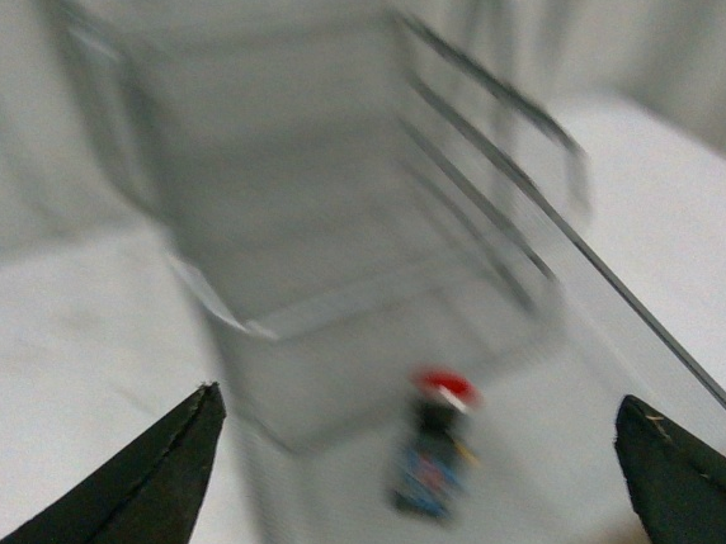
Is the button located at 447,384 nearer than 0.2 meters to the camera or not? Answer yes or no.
no

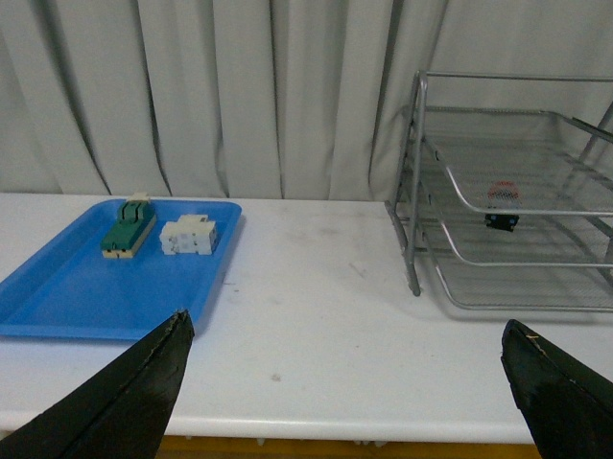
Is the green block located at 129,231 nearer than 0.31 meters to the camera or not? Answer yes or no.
no

